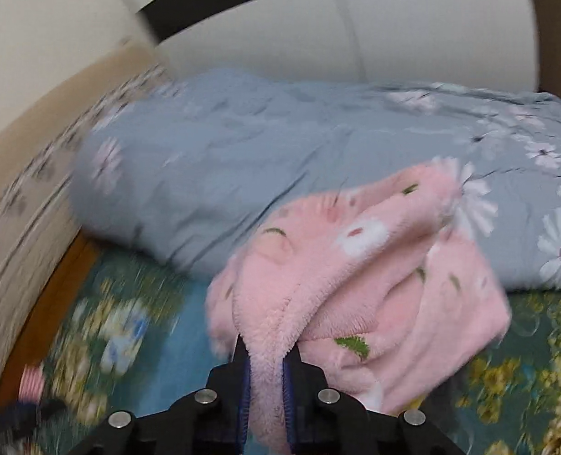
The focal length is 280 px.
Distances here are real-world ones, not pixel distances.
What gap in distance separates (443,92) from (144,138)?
1.07 m

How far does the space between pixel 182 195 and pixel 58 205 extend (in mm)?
513

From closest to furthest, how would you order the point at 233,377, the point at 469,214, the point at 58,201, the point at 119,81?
the point at 233,377
the point at 469,214
the point at 58,201
the point at 119,81

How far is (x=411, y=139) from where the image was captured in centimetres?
68.1

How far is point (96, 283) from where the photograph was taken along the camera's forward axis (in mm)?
783

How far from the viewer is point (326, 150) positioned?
723 millimetres

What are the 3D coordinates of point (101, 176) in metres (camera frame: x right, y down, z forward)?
(-0.513, -0.166, 0.693)

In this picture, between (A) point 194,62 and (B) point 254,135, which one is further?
(A) point 194,62

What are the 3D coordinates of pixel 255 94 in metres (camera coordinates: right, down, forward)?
(-0.087, -0.505, 0.977)

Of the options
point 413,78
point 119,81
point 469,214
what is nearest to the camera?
point 469,214

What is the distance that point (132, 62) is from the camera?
104.9 cm

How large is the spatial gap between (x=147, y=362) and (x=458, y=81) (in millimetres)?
1641

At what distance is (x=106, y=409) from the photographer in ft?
1.57

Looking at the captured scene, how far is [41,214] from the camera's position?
67.8 centimetres

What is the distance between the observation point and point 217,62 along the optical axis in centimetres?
138.7

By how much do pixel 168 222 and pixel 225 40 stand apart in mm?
1188

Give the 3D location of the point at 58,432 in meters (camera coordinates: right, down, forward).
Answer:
(-0.624, 0.550, 0.434)

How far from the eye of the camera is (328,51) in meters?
1.19

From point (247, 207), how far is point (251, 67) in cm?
111.9

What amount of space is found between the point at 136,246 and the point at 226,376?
0.78 metres

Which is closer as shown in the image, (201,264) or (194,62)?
(201,264)

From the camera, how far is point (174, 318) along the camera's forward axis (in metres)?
0.61

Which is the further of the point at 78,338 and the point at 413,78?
the point at 413,78
